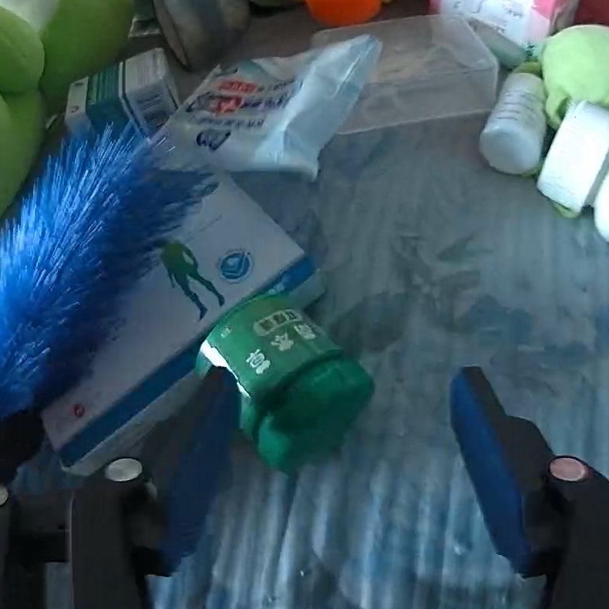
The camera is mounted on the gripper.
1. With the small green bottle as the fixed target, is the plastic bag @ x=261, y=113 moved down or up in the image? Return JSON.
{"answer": "down"}
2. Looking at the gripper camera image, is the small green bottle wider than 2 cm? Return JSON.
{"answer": true}
